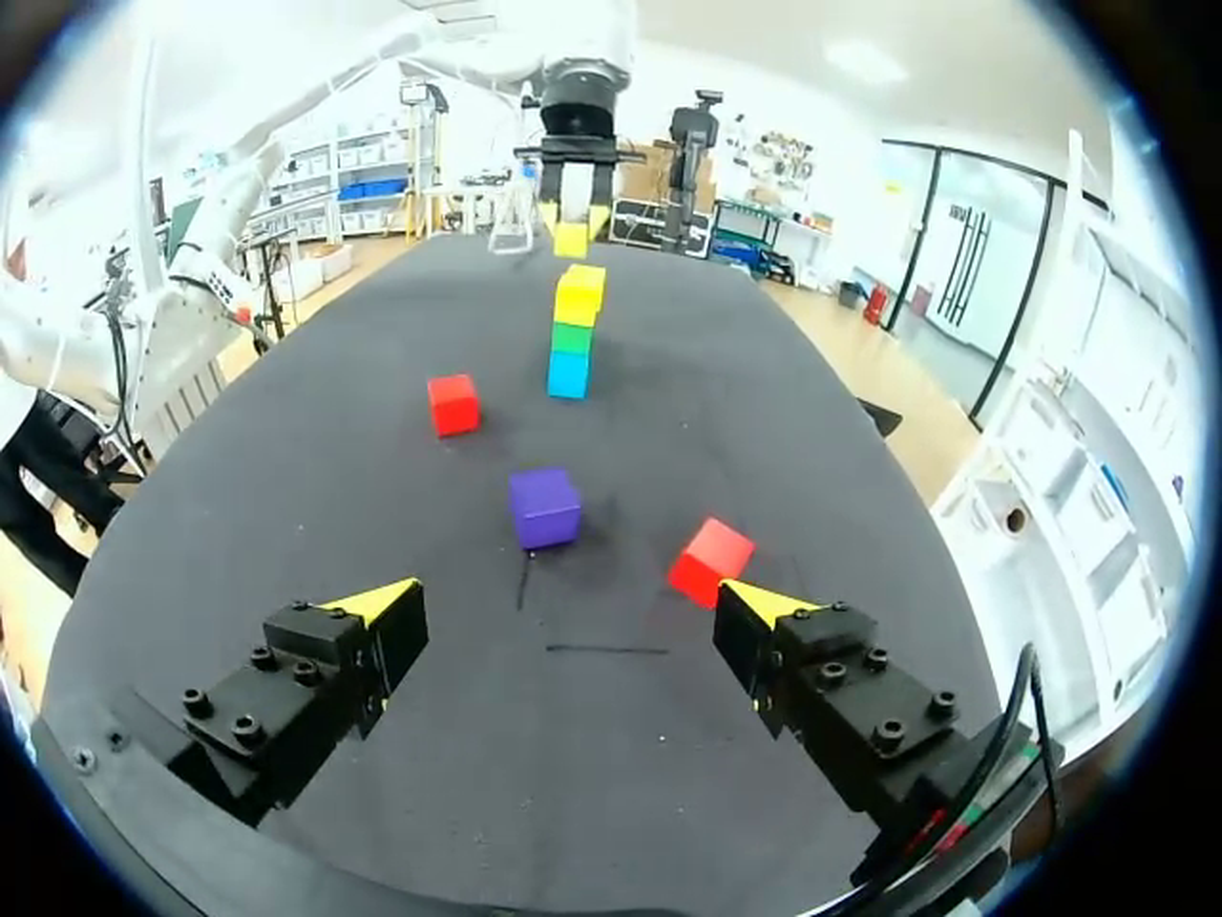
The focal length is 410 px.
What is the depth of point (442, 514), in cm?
21.9
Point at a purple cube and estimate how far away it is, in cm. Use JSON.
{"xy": [547, 505], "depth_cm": 19.7}
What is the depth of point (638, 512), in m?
0.237
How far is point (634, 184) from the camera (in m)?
3.288
